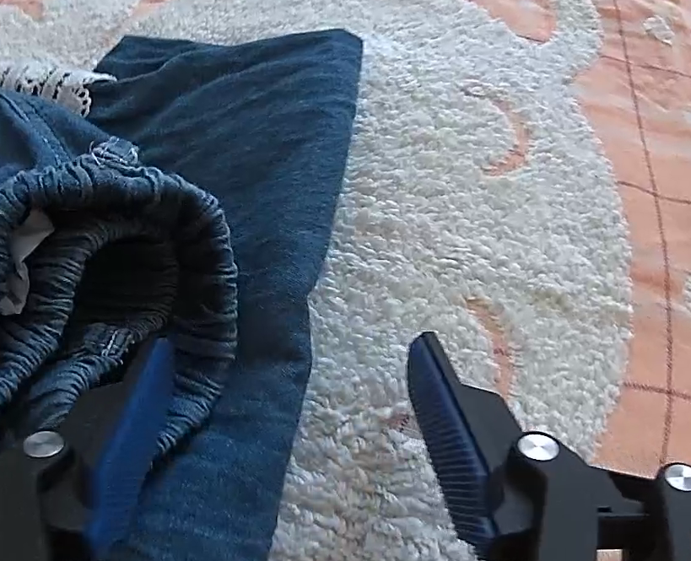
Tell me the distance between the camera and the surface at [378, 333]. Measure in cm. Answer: 14.6
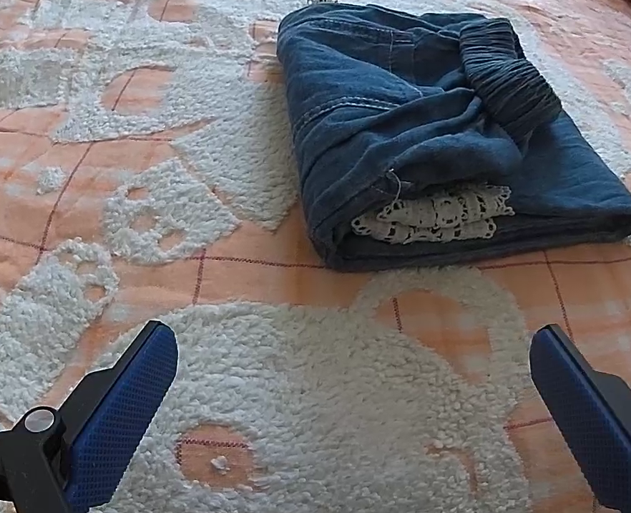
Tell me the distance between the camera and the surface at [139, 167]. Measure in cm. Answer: 20.7
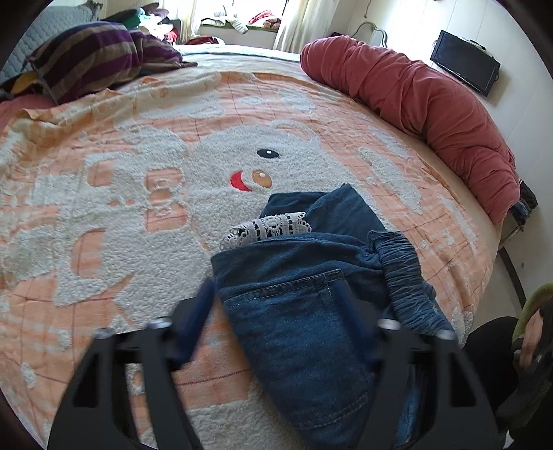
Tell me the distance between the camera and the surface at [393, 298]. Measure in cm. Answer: 12.8
